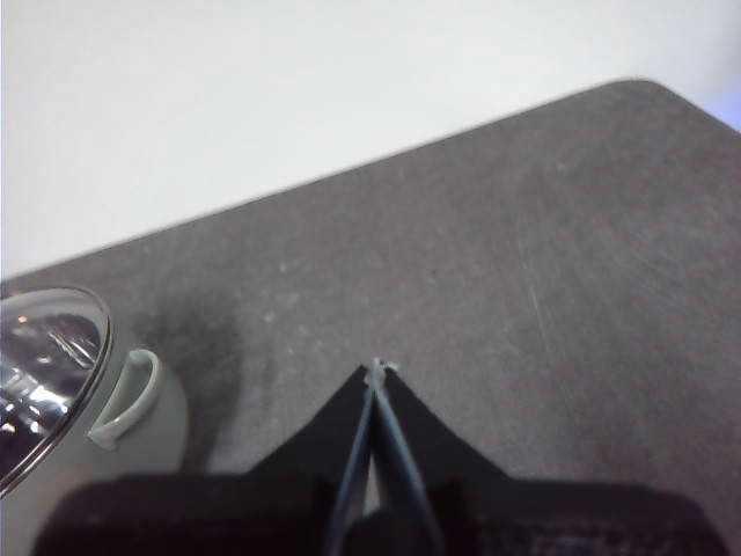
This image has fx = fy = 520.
(1) Sweeping your eyes across from the left edge, would the pot at (x=94, y=410) be seen before or after the midpoint?
Solution: before
(2) If the image were rotated 180 degrees, which side would the pot at (x=94, y=410) be on, right or left?
Solution: right
